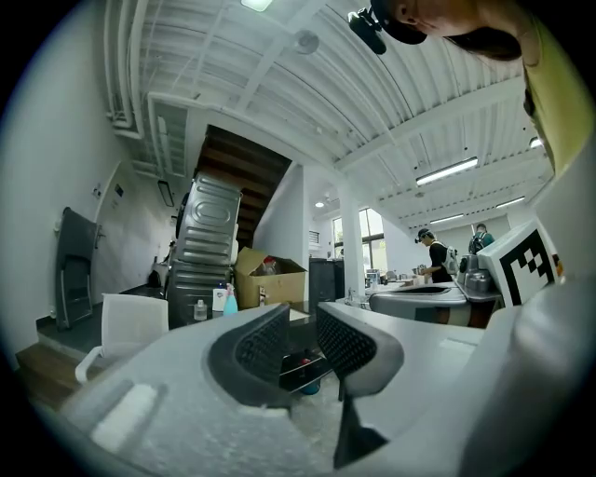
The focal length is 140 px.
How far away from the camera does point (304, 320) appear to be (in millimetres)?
778

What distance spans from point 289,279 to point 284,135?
163.8 centimetres

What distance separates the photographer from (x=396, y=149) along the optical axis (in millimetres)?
1740

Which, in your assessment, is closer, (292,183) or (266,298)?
(266,298)

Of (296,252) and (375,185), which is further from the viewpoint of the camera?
(375,185)

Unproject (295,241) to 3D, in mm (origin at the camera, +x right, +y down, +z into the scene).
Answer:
(-57, 67, 1787)

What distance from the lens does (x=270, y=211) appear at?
252.5 centimetres

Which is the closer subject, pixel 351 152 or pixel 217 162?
pixel 217 162

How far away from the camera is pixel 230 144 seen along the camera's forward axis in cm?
150.5

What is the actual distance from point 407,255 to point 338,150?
5.848 meters

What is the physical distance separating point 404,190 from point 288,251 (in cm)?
309.5

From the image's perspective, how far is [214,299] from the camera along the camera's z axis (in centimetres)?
76.9

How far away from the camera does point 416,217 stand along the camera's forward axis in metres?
4.211

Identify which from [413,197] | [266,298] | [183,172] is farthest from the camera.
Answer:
[413,197]

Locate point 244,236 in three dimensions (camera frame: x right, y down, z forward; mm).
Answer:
(-1159, -7, 2813)

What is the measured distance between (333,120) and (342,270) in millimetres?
2203

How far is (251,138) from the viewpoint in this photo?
143.7cm

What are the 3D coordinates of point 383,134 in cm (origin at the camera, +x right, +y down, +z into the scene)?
(112.8, -138.7, 149.8)

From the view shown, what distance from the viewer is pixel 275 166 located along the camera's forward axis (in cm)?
201.1

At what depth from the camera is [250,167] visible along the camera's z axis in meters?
1.881

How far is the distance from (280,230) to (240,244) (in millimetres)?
1270

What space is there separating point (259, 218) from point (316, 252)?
4.200 m

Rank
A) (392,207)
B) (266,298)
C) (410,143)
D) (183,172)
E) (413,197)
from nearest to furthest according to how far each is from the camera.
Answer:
(266,298) → (410,143) → (183,172) → (413,197) → (392,207)
